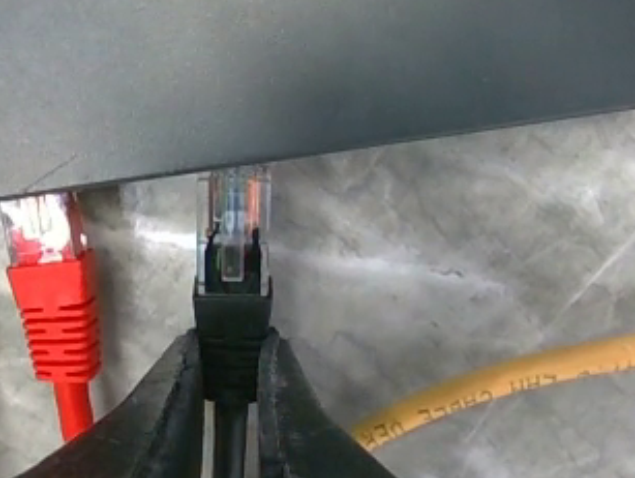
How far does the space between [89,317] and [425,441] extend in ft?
0.23

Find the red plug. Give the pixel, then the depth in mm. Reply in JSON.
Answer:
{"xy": [50, 278], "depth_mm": 133}

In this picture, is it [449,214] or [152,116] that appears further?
[449,214]

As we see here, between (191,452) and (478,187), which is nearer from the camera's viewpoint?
(191,452)

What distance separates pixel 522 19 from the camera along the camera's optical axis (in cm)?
12.0

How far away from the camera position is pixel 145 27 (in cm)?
11.8

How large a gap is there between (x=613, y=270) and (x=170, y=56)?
0.295 ft

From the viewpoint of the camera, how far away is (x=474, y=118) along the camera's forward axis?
12.2 cm

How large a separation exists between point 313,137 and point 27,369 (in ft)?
0.25

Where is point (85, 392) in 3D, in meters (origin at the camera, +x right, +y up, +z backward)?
(-0.042, -0.028, -0.145)

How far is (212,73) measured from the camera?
119 mm

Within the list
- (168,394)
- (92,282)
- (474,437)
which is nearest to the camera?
(168,394)

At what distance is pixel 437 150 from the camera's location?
0.15 m

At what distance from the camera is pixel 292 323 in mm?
155

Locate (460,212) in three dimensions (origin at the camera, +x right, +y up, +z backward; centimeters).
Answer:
(2.6, 0.5, -15.1)

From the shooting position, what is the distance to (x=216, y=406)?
0.14m

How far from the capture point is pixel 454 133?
12.3 centimetres

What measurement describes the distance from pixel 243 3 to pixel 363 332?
67 millimetres
